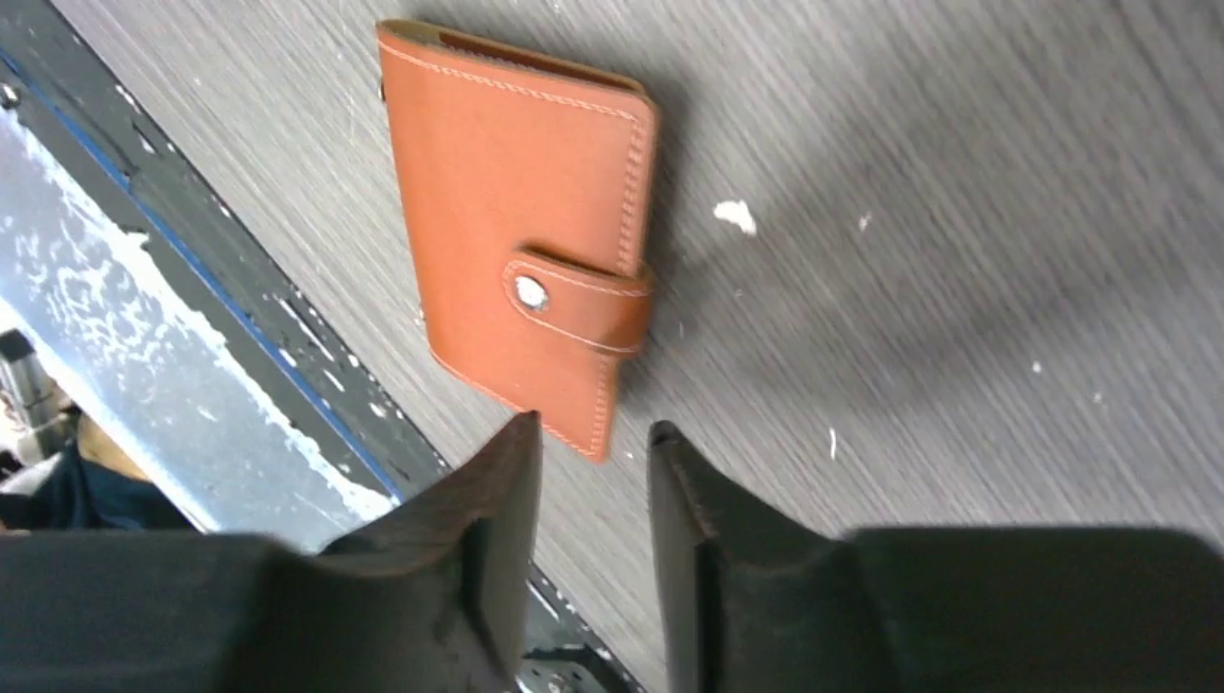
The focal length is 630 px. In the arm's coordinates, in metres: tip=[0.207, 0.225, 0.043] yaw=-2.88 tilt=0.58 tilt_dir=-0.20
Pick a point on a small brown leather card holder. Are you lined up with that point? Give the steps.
Small brown leather card holder: pixel (524, 130)
Where the gripper would land: (659, 352)
Offset right in the image ≈ -0.027 m
Offset up in the image ≈ 0.062 m
Image right, in the arm's axes = (cos(yaw), sin(yaw)) = (cos(-2.88), sin(-2.88)) = (-0.966, -0.259)
Image up, in the arm's axes = (-sin(yaw), cos(yaw)) = (0.259, -0.966)
Move = offset right × image right + offset up × image up = -0.027 × (-0.966, -0.259) + 0.062 × (0.259, -0.966) = (0.042, -0.053) m
New position = tip + move = (0.207, 0.225) + (0.042, -0.053) = (0.249, 0.172) m
Distance to move = √(0.042² + (-0.053)²) = 0.068 m
Lined up (within 0.02 m)? 0.068 ≥ 0.02, so no
